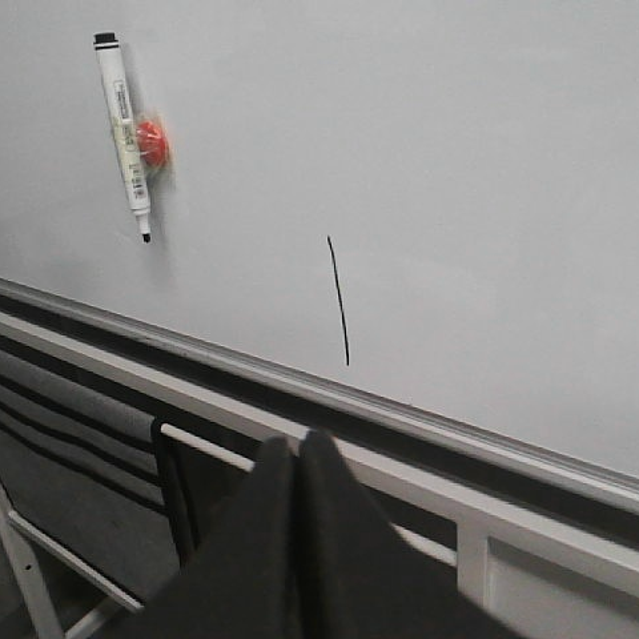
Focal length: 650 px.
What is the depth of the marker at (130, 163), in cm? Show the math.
Real span: about 13.5 cm
Opposite edges: (104, 32), (147, 241)
Apparent span = sqrt((147 - 104)^2 + (241 - 32)^2) = 213 px
Distance = focal length * real span / apparent span = 650 * 13.5 / 213 = 41.2 cm
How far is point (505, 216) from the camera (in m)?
0.313
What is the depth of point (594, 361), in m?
0.315
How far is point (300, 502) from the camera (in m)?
0.094
